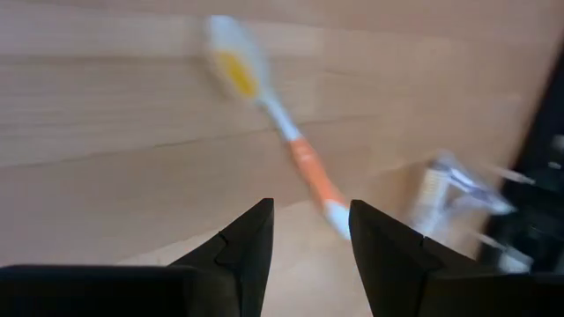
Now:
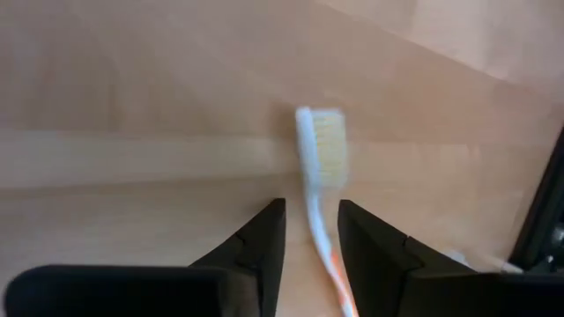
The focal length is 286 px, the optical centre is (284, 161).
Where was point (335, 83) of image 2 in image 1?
out of view
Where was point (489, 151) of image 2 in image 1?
[473, 43]
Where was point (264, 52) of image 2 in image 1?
out of view
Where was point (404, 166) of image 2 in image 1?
[376, 53]
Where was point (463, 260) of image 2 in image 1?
[453, 159]
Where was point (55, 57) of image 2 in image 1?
out of view
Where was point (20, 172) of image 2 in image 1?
[14, 35]
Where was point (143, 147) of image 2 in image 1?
[113, 18]
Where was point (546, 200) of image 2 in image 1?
[546, 101]
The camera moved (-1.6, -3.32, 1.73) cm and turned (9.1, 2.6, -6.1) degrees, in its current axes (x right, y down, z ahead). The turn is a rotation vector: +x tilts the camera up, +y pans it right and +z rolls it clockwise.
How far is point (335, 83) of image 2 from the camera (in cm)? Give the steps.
Match in image 1: out of view, so can't triangulate
Depth by eye: about 11.0 cm
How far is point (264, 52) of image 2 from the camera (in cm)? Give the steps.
Match in image 1: out of view, so can't triangulate
Depth by eye: about 9.0 cm
